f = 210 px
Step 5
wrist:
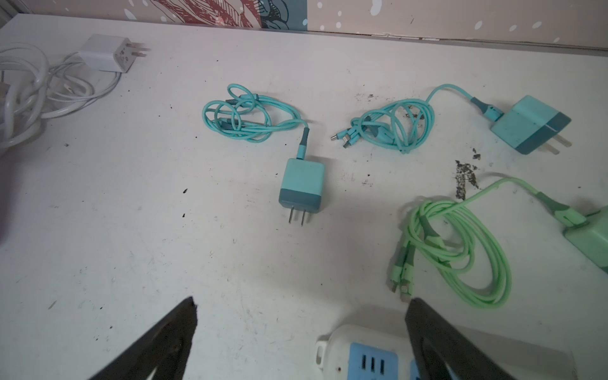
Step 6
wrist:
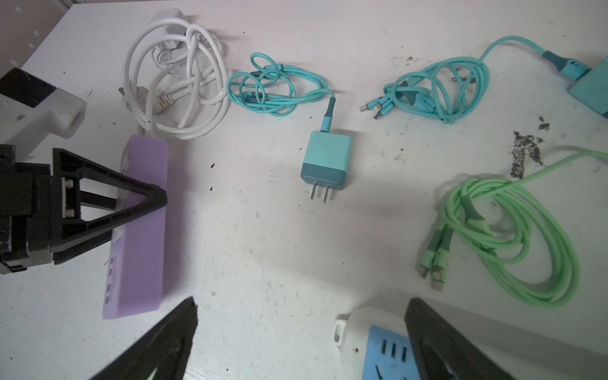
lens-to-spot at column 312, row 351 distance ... 173 mm.
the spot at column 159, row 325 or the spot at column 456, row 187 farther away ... The spot at column 456, row 187.
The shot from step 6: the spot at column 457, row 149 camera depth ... 206 mm.
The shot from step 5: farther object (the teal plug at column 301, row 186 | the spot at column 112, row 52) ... The spot at column 112, row 52.
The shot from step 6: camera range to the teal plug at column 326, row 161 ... 196 mm.
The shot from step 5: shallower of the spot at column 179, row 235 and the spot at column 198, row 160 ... The spot at column 179, row 235.
